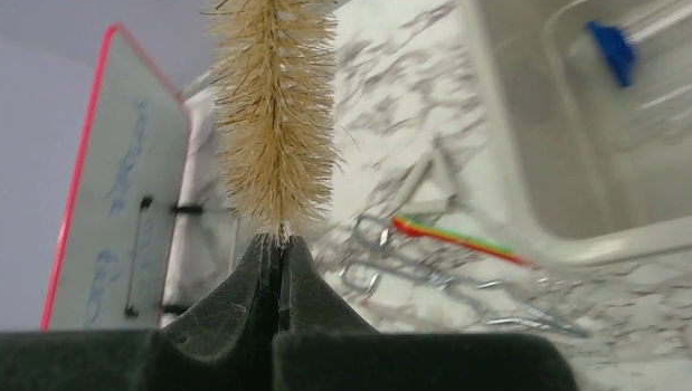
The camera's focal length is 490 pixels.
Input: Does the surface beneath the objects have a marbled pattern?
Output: Yes, the surface has a marbled pattern.
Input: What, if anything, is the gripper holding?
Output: A tan bristle brush
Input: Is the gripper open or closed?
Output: Closed on an object
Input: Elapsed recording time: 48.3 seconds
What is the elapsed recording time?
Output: The elapsed recording time is 48.3 seconds.
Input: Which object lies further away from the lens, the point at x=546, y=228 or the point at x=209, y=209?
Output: point at x=209, y=209
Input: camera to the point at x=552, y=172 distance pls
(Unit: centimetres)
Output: 28
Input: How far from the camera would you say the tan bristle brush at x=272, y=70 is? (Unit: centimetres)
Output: 10
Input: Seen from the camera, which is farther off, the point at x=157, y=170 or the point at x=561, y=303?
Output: point at x=157, y=170
